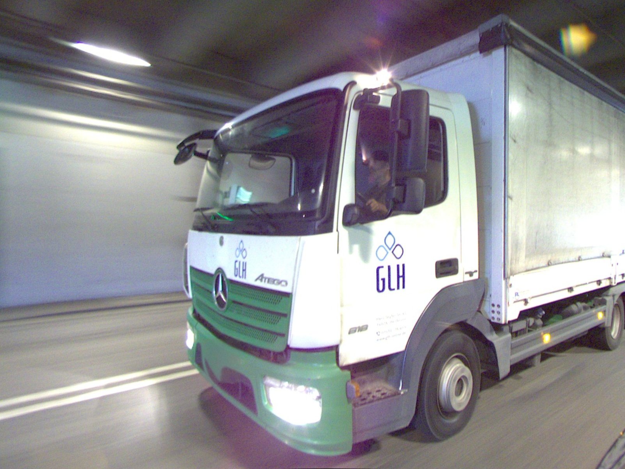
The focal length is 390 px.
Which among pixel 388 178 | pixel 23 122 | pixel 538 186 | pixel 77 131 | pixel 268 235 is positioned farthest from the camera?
pixel 77 131

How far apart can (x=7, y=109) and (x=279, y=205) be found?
6.83m

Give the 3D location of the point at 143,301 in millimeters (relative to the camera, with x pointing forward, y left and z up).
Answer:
(7621, 3232, -1224)

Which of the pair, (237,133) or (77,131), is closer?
(237,133)

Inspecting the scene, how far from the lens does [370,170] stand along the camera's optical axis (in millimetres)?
2278

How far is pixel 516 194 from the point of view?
117 inches

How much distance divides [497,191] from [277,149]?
2.26 m

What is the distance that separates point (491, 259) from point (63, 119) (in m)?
8.13

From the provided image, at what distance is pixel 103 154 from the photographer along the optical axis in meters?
8.15

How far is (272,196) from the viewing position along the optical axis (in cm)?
312

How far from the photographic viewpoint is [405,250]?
248 centimetres

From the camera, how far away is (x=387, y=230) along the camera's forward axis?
2.35m

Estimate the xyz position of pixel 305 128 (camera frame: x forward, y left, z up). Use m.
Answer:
(3.12, 0.05, 0.82)

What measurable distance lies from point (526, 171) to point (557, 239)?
0.82 metres

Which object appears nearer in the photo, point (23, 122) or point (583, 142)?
point (583, 142)

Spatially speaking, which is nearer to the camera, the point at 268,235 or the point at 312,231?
the point at 312,231

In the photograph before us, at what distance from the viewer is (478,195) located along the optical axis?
294cm

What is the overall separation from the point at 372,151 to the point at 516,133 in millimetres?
1434

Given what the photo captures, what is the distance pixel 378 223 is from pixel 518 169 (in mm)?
1419

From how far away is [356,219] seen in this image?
2.33 metres

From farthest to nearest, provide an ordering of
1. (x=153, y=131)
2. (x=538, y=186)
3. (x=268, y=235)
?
(x=153, y=131) > (x=538, y=186) > (x=268, y=235)

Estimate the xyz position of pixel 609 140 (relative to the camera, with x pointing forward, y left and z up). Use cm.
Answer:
(410, -328, 100)

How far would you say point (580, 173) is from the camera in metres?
3.72
